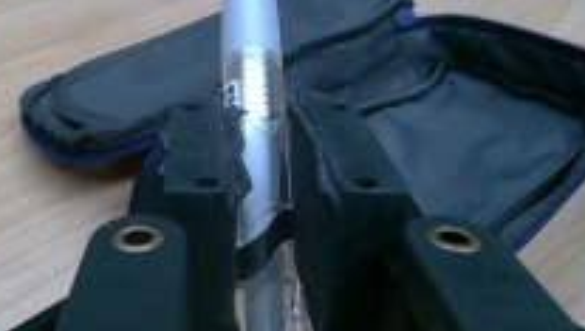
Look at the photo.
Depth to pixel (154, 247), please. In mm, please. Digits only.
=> 68
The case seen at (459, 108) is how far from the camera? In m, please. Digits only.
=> 0.334
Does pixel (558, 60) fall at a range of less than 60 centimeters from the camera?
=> yes
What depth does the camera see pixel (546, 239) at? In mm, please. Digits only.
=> 287
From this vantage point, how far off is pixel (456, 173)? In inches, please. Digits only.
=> 11.8
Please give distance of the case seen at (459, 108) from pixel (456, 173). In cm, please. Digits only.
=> 4.9
